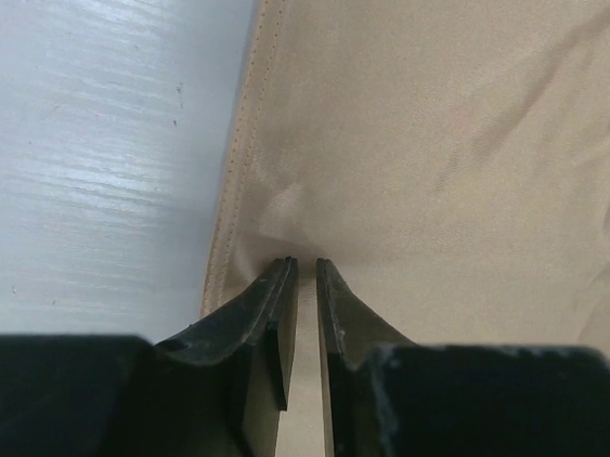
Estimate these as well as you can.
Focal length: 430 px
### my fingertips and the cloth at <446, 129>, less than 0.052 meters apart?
No.

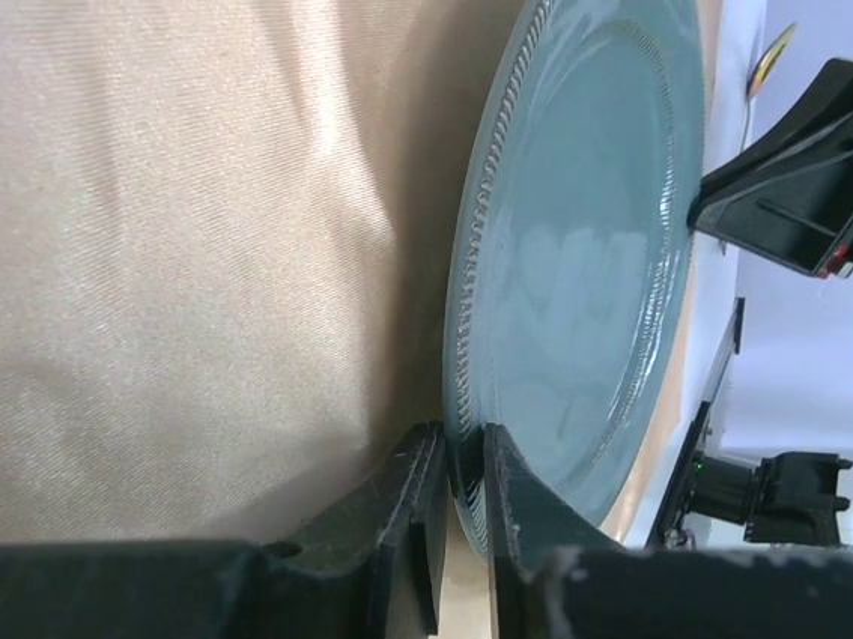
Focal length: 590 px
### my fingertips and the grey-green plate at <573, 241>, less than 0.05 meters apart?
No.

